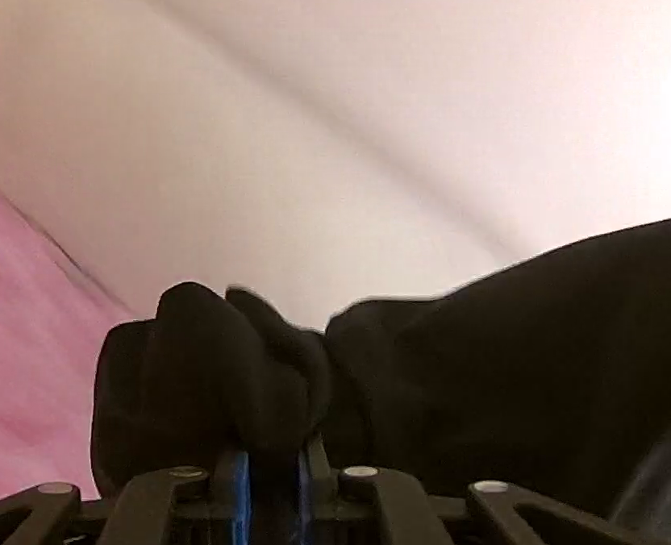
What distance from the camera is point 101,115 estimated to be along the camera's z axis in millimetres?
628

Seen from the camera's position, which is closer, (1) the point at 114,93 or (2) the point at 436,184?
(1) the point at 114,93

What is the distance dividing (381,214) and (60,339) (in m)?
0.356

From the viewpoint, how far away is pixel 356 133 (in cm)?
74.8

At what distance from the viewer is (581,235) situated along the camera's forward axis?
704 millimetres

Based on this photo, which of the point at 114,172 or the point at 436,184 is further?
the point at 436,184

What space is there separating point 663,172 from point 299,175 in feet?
1.423

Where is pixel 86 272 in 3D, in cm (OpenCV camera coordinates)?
(-28.4, -0.2, 65.8)

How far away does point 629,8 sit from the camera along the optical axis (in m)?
0.607

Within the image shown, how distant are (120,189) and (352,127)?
29.4 cm

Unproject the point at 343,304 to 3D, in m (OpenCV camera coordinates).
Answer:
(0.008, 0.031, 0.603)

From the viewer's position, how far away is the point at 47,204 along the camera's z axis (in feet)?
2.143

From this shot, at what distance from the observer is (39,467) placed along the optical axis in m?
0.455

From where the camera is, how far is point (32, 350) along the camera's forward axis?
0.544 meters

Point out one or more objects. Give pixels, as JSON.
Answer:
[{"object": "black garment", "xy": [569, 365]}]

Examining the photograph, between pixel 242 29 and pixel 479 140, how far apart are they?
334mm

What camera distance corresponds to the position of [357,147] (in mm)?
752

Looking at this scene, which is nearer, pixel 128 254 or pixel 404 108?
pixel 128 254
